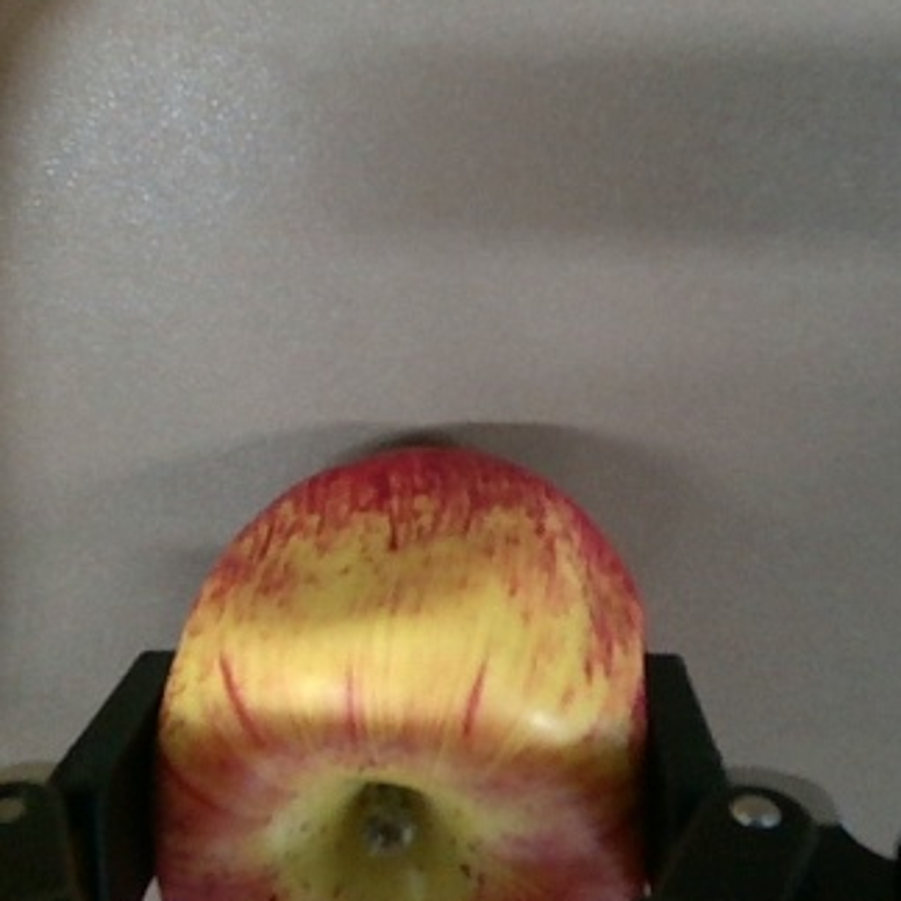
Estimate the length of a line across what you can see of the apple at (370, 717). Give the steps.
Actual size ≈ 5.9 cm
Edge pixels: (159, 717), (646, 717)
Apparent size = 646 − 159 = 487 px
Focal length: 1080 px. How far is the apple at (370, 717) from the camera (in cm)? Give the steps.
Distance = focal length × actual size / apparent size = 1080 × 5.9 / 487 = 13.1 cm
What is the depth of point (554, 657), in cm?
12.7
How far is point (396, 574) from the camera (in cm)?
13.2
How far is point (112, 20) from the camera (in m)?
0.17
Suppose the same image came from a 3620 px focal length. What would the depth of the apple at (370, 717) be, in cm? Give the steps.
Distance = focal length × actual size / apparent size = 3620 × 5.9 / 487 = 43.9 cm
